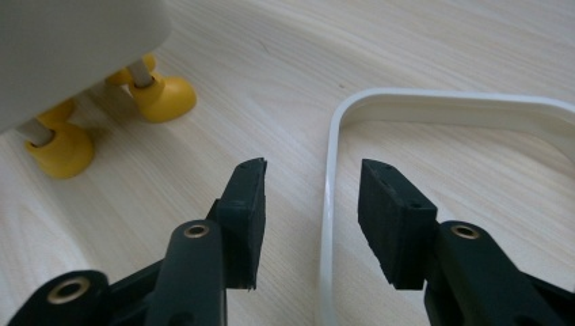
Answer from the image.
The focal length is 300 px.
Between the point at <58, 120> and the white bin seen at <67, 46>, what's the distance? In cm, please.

12 cm

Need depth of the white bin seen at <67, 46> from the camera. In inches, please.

5 in

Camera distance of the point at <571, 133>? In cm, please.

21 cm

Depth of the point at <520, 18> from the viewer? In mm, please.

297 mm

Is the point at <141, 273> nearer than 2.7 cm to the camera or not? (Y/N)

N

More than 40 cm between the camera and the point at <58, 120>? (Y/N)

N

